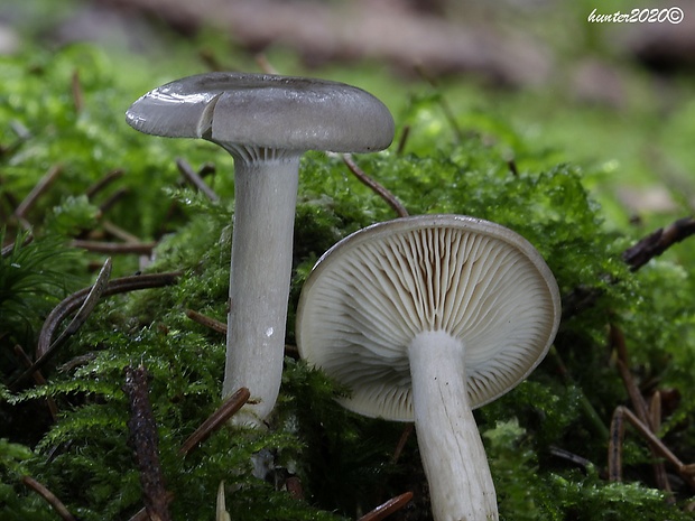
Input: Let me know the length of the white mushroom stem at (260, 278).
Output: 4.5 cm
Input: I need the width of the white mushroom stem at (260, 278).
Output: 1.0 cm
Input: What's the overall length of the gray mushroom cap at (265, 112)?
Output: 3.8 cm
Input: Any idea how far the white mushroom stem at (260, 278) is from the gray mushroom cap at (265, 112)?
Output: 3.3 cm
